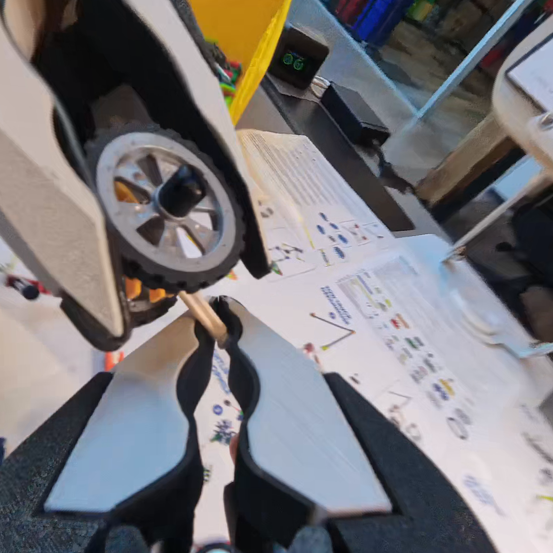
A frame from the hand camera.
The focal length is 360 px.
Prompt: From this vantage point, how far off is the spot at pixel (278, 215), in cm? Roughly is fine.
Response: approx. 37 centimetres

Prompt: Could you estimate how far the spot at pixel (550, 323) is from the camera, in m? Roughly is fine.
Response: approx. 2.52 metres

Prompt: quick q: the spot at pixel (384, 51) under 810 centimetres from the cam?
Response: yes

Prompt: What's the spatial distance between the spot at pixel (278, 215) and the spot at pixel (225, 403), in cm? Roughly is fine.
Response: approx. 21 centimetres

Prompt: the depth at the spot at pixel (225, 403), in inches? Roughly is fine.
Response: approx. 8 inches

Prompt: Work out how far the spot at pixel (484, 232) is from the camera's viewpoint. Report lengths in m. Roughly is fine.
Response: approx. 2.96 metres

